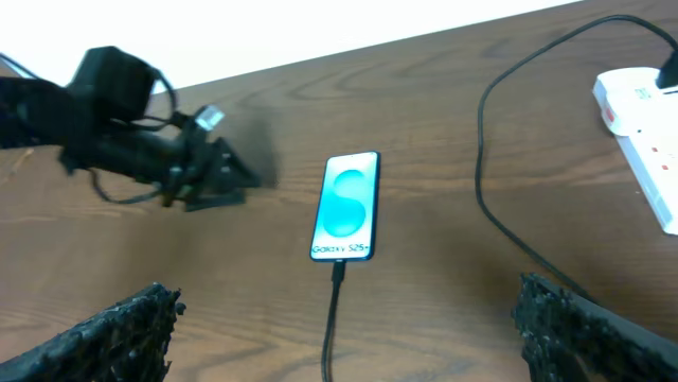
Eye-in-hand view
Q1. Identify the white adapter and give its position relative to the camera as x, y, z in cm, using the axes x right, y down, z forward.
A1. (29.2, -8.1, 32.8)

Q2. where's the phone relative to the fingertips? xyz in cm, axes x right, y down, z forward
A2. (0.8, 2.6, 30.5)

